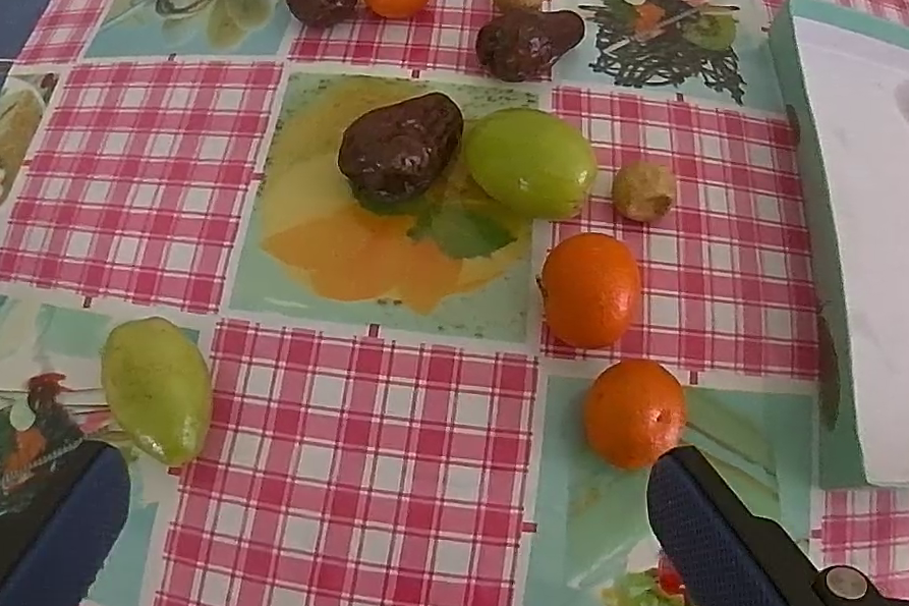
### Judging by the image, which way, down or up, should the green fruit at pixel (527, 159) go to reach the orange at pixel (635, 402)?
down

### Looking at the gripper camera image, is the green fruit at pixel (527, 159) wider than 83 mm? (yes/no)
no

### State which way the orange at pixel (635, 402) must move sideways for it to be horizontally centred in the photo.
left

